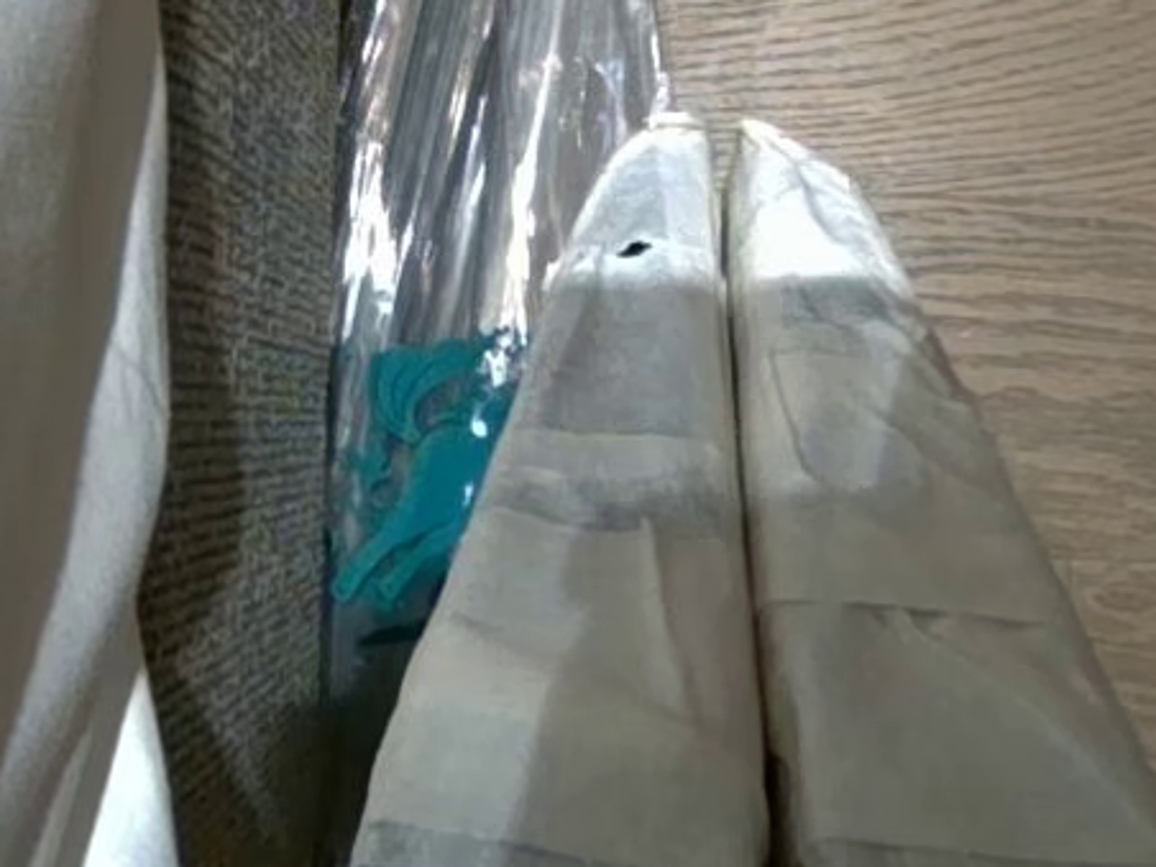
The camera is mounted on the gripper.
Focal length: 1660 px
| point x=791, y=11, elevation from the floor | 0.0 centimetres |
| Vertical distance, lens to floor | 60.7 centimetres |
